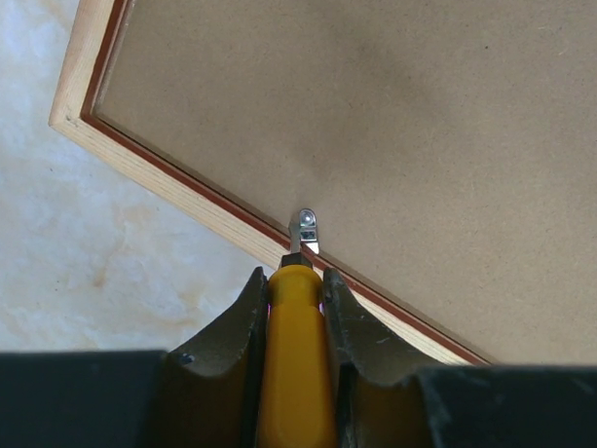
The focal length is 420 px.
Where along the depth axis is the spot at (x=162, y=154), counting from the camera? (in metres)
0.209 meters
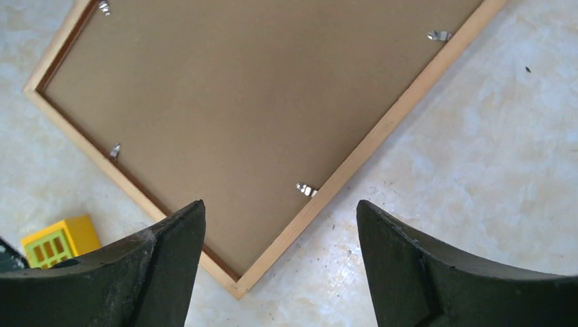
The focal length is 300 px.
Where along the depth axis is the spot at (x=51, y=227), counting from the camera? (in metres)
0.313 meters
